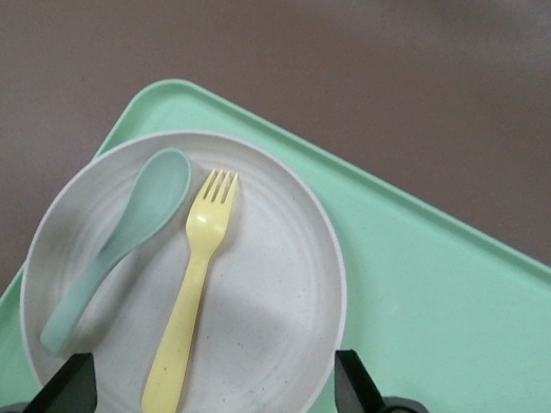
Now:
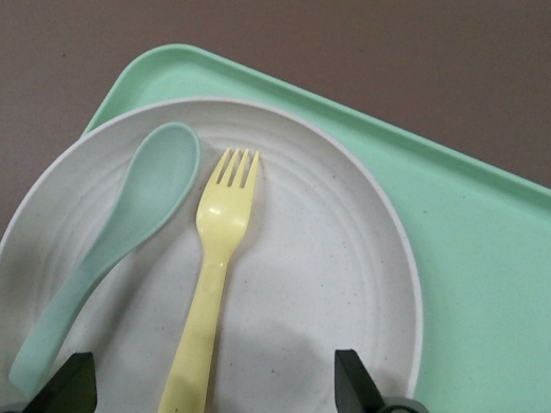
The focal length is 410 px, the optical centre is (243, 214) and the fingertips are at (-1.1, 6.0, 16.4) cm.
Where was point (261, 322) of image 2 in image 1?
[232, 307]
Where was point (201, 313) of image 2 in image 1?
[186, 298]
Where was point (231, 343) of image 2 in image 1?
[208, 321]
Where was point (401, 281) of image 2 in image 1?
[335, 282]
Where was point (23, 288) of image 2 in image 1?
[51, 272]
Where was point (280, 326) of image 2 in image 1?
[246, 311]
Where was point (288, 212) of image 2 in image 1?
[258, 223]
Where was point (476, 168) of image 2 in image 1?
[404, 199]
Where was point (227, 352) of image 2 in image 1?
[205, 328]
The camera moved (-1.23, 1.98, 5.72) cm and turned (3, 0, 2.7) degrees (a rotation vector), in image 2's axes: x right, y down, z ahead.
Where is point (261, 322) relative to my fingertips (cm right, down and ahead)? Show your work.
In image 1: (232, 307)
Lens distortion: small
Corrected for the turn = (232, 307) rotated by (-3, 0, -2.7) degrees = (237, 330)
Parallax in x = 237 − 261 = -24 px
Pixels from centre = 237 − 243 = -6 px
Depth = (focal length × move right − pixels from centre × move ahead) / parallax = (410 × (-1.23) − (-6) × 5.72) / (-24) = (-504.3 − (-34.32)) / (-24) = -469.98 / (-24) = 19.6 cm
Right of the camera = (x − centre x) × depth / focal length = (261 − 243) × 19.6 / 410 = 0.9 cm
Down from the camera = (y − centre y) × depth / focal length = (322 − 214) × 19.6 / 410 = 5.2 cm
Offset = (right, down, depth) − fingertips = (0.9, 5.2, 19.6) − (-1.1, 6.0, 16.4) = (2.0, -0.8, 3.2) cm
Would closing now pinch that exact spot? no
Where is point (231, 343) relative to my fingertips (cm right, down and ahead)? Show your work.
In image 1: (208, 321)
Lens distortion: small
Corrected for the turn = (208, 321) rotated by (-3, 0, -2.7) degrees = (213, 346)
Parallax in x = 213 − 231 = -18 px
Pixels from centre = 213 − 243 = -30 px
Depth = (focal length × move right − pixels from centre × move ahead) / parallax = (410 × (-1.23) − (-30) × 5.72) / (-18) = (-504.3 − (-171.6)) / (-18) = -332.7 / (-18) = 18.5 cm
Right of the camera = (x − centre x) × depth / focal length = (231 − 243) × 18.5 / 410 = -0.5 cm
Down from the camera = (y − centre y) × depth / focal length = (343 − 214) × 18.5 / 410 = 5.8 cm
Offset = (right, down, depth) − fingertips = (-0.5, 5.8, 18.5) − (-1.1, 6.0, 16.4) = (0.6, -0.2, 2.1) cm
Would closing now pinch that exact spot? no
